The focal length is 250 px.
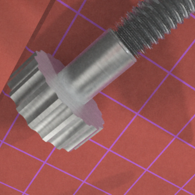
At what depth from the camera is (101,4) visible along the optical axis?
102mm

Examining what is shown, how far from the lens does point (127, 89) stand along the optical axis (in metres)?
0.117

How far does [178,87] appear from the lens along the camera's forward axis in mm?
118

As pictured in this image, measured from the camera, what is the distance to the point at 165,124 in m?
0.126

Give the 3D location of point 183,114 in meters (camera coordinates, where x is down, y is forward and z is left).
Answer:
(0.008, 0.124, -0.042)

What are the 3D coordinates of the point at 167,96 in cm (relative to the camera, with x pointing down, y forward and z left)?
(-0.1, 12.0, -3.3)

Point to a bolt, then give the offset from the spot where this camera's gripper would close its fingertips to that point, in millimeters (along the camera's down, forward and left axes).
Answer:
(89, 73), offset (-43, -26, 5)

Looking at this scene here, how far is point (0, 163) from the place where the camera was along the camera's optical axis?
12.9cm

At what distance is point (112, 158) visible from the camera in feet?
0.432

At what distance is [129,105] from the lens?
120 millimetres

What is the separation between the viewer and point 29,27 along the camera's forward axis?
836 mm
